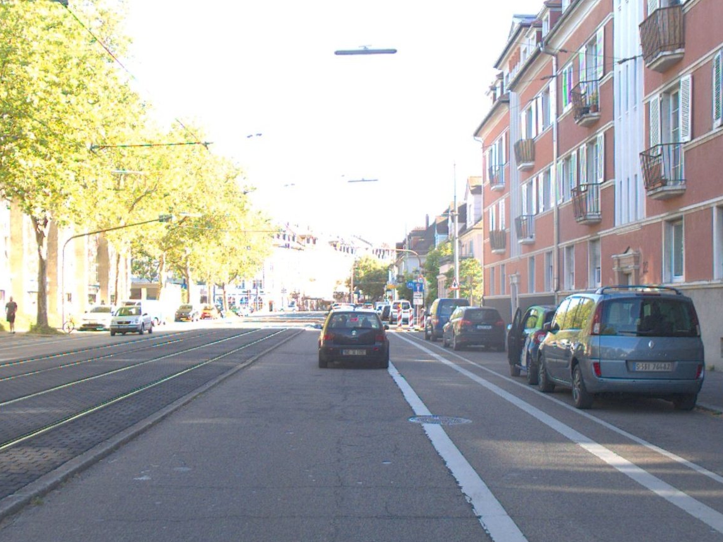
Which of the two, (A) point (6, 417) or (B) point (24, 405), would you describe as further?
(B) point (24, 405)

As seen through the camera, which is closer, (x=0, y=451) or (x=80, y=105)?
(x=0, y=451)

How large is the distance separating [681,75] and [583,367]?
1166 centimetres

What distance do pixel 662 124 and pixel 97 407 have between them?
57.7ft

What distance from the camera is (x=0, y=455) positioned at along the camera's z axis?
9.27m

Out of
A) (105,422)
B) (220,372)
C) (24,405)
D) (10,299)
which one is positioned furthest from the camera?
(10,299)

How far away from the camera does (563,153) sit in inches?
1499

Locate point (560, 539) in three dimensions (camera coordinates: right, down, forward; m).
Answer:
(1.34, 1.72, 6.82)

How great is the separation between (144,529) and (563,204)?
32.5 metres

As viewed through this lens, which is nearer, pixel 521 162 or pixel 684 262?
pixel 684 262

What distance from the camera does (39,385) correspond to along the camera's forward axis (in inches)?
690

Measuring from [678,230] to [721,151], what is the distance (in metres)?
4.05

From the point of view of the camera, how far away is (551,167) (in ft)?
132

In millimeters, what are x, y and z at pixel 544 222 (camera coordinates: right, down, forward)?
(7482, -1870, 41802)

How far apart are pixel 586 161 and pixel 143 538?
29.4 meters

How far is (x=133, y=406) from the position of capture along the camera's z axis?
13.9m

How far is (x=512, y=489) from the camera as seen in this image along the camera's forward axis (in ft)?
28.1

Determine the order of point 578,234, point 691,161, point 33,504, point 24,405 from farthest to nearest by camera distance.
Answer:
point 578,234
point 691,161
point 24,405
point 33,504

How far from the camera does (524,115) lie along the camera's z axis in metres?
45.5

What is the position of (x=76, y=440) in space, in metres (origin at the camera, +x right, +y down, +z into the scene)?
(-2.92, 1.66, 10.37)

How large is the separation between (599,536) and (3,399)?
10.7 metres

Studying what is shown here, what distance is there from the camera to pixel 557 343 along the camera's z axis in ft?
56.3

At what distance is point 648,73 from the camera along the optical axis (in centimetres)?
2738
